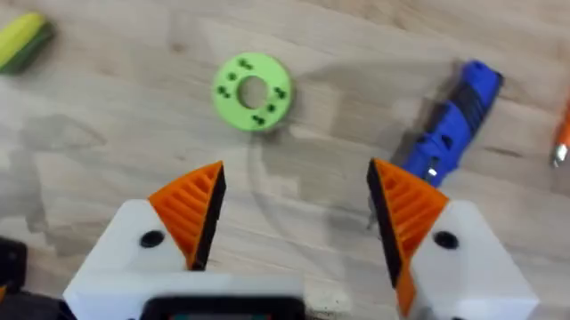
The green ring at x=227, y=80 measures 87 millimetres across.
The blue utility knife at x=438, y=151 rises 42 millimetres from the tabletop.
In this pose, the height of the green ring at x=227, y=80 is 21 millimetres.
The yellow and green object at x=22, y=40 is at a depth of 360 millimetres.
